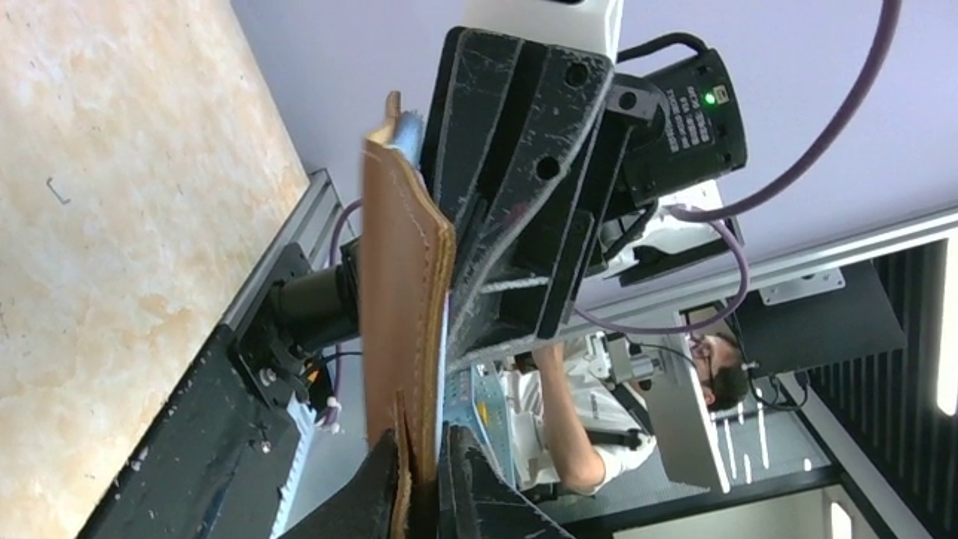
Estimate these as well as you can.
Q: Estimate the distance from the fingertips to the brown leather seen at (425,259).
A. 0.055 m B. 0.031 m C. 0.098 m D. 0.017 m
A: A
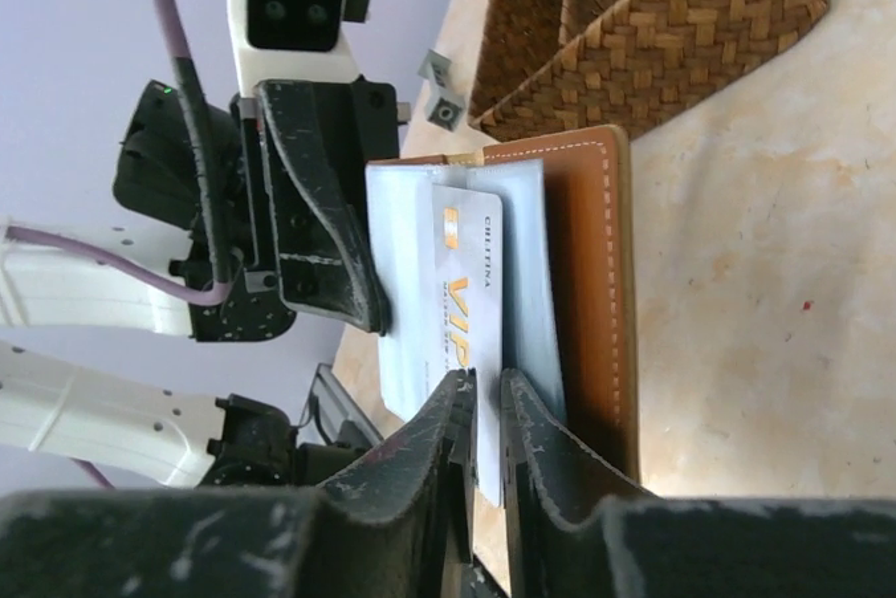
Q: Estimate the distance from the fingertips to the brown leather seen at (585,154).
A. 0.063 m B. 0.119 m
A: A
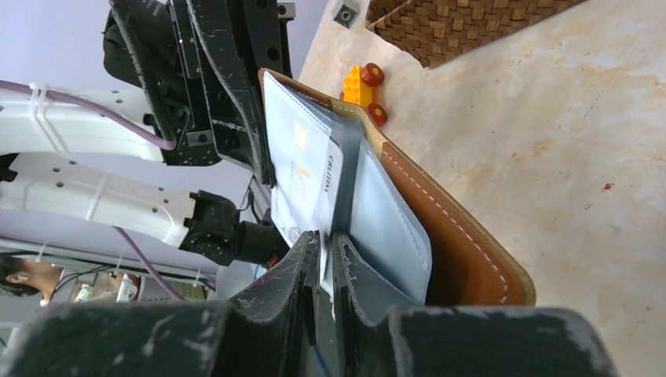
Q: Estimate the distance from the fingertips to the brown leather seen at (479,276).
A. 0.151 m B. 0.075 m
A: B
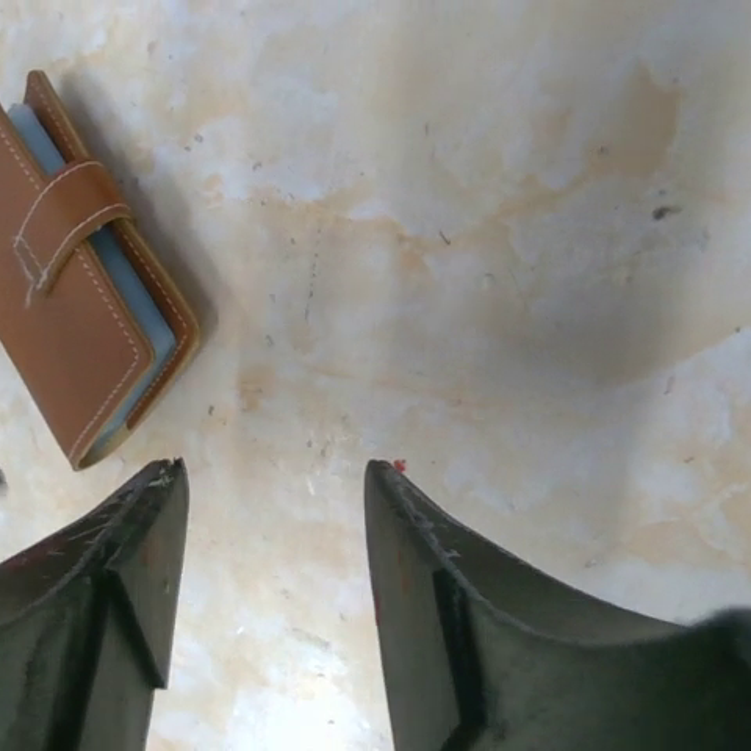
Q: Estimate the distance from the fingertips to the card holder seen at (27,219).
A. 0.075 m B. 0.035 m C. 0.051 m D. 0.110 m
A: D
